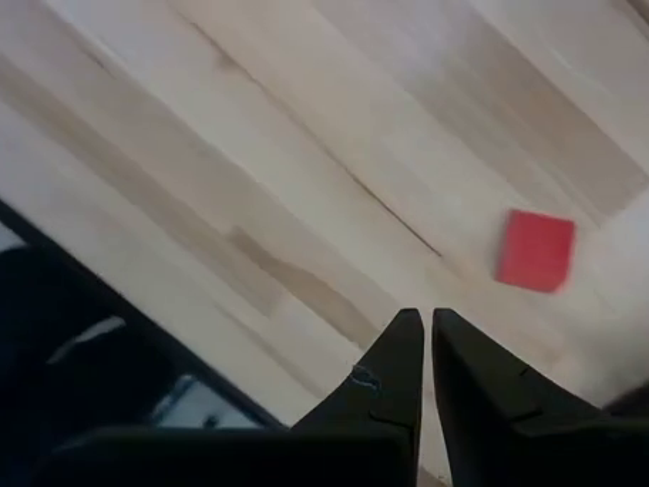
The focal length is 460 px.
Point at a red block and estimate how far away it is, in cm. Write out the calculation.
Location: (537, 249)
Opposite edges: (528, 288), (545, 215)
Size in pixels = √((545 - 528)² + (288 - 215)²) = 75 px
Physical size ≈ 3.8 cm
Distance from the camera = focal length · physical size / size in pixels = 460 · 3.8 / 75 = 23.3 cm
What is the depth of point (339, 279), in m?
0.264
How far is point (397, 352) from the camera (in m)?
0.080
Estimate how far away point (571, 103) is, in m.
0.195
